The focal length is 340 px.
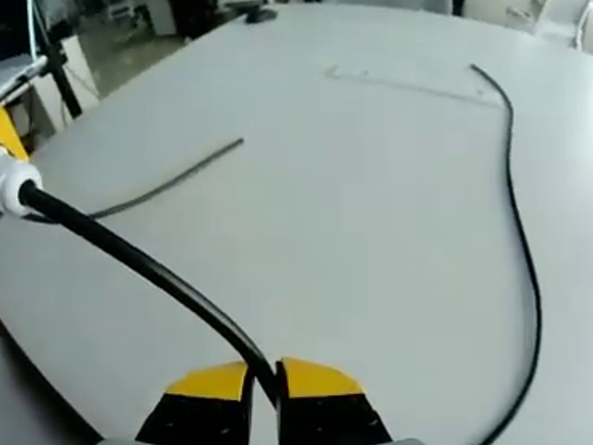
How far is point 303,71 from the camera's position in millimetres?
570

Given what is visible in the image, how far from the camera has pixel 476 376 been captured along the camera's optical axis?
20.3 centimetres

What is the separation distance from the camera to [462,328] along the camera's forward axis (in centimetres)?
23.1

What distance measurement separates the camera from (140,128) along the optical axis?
0.49 meters

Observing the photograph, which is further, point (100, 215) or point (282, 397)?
point (100, 215)

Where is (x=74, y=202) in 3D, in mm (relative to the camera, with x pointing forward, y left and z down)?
(374, 288, -22)

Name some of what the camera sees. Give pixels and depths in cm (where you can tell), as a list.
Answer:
- gland (0, 186): 7.6 cm
- cable (145, 271)

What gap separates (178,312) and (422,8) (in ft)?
3.61

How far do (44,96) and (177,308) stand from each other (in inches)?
75.99

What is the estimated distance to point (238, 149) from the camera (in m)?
0.42

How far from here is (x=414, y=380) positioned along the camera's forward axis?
21.0 cm

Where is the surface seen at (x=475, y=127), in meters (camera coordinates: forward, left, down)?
(0.408, -0.250, -0.124)

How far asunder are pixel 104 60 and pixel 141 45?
1.611 feet

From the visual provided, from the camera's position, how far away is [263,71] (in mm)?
587

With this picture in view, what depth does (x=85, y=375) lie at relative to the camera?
22.0cm

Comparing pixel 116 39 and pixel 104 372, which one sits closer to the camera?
pixel 104 372

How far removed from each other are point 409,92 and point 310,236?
32.2 centimetres

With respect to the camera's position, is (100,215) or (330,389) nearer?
(330,389)
